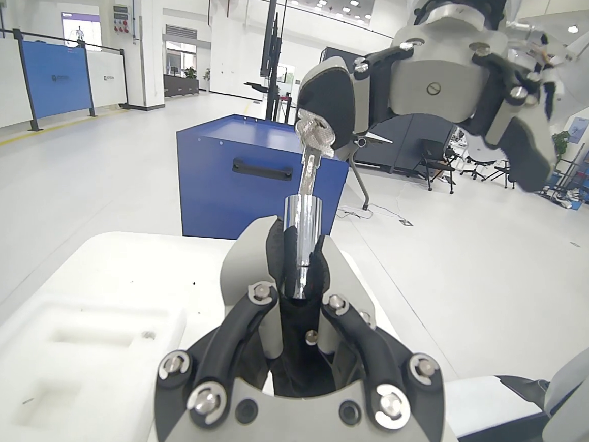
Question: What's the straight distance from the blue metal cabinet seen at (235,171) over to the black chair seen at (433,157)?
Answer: ~465.8 cm

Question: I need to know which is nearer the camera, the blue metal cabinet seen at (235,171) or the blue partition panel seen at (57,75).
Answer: the blue metal cabinet

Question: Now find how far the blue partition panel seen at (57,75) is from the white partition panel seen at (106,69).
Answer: ~129.3 cm

